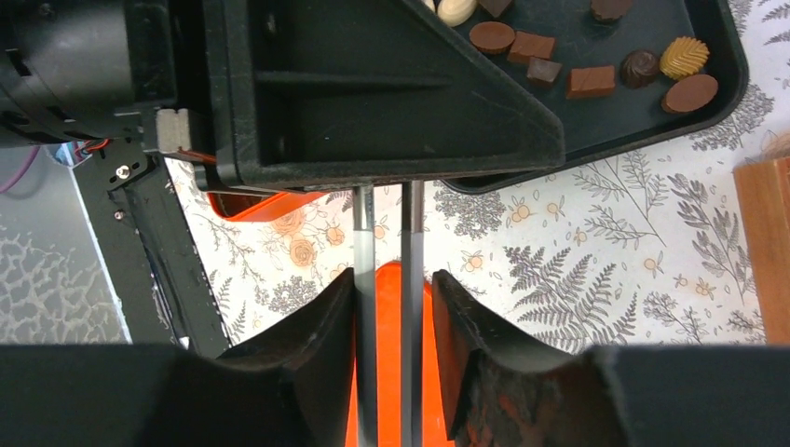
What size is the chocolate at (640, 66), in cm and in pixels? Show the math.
Actual span ~ 2.8 cm
Endpoints: (640, 49), (640, 87)
Span in the image = 87 - 49 = 38 px
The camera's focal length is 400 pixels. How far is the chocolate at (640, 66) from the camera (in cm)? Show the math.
Depth = focal length * actual span / span in the image = 400 * 2.8 / 38 = 29.5 cm
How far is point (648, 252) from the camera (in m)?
0.324
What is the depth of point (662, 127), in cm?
31.7
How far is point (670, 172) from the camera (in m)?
0.320
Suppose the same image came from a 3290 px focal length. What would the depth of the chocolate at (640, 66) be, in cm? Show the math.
Depth = focal length * actual span / span in the image = 3290 * 2.8 / 38 = 242.4 cm
